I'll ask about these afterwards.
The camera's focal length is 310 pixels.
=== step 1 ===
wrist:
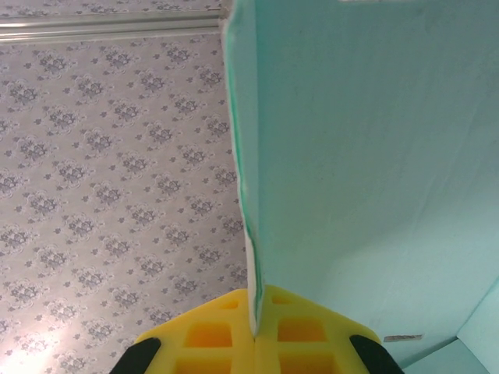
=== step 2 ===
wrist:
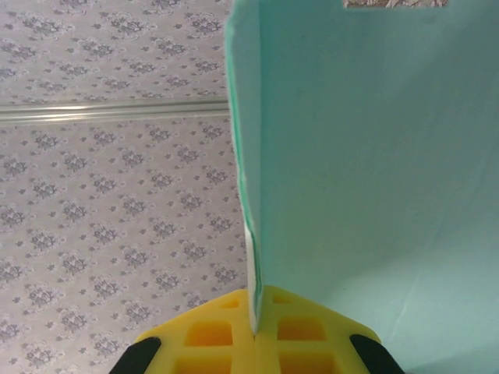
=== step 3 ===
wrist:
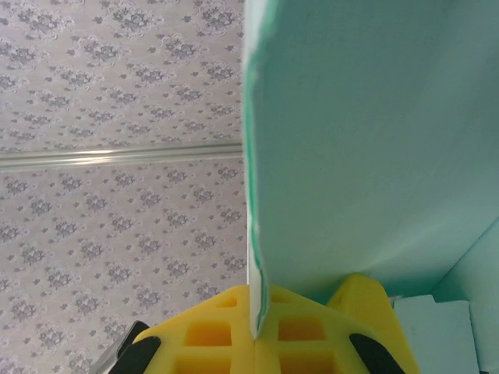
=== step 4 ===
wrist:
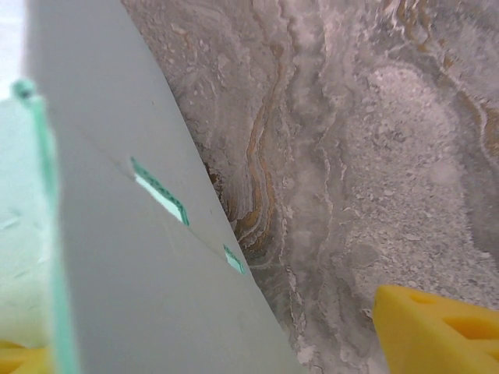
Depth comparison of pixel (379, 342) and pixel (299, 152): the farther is pixel (299, 152).
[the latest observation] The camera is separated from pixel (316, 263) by 15 centimetres.
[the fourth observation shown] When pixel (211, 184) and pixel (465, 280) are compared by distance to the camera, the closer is pixel (465, 280).
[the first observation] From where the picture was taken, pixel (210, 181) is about 69 centimetres away.
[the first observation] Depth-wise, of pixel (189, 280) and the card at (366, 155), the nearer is the card at (366, 155).
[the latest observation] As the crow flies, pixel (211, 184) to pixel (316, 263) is 7 centimetres.
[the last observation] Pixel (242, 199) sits 16 centimetres from the camera.
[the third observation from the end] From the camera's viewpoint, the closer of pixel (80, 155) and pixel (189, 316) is pixel (189, 316).
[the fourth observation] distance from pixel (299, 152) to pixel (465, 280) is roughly 9 centimetres
